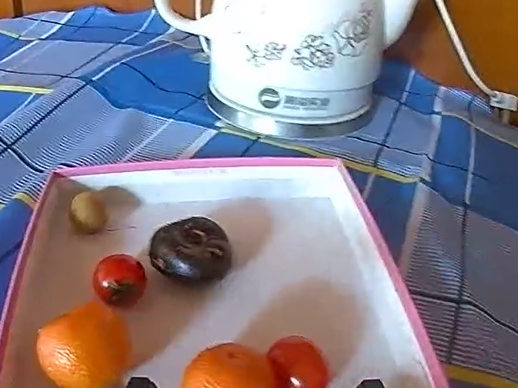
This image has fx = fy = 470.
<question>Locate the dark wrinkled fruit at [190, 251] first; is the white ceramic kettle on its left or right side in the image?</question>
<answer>right</answer>
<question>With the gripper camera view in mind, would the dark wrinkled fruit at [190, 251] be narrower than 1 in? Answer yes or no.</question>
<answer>No.</answer>
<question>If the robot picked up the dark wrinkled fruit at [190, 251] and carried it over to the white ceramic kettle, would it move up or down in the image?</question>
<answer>up</answer>
